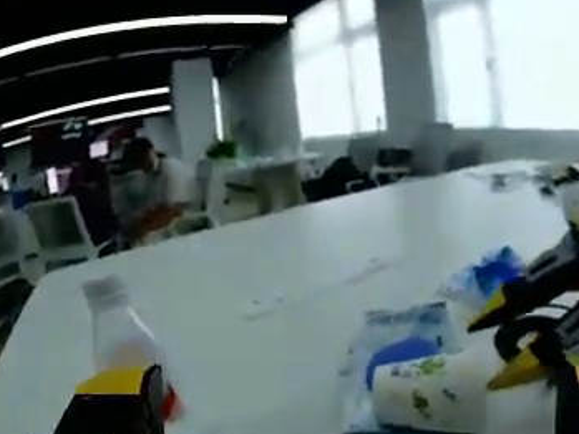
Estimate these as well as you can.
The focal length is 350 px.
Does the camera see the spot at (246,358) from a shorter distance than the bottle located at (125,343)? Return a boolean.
False

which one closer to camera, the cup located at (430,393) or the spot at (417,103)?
The cup located at (430,393)

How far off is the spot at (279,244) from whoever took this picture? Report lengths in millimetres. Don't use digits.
Eight hundred fourteen millimetres

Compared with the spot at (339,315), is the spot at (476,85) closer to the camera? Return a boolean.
False

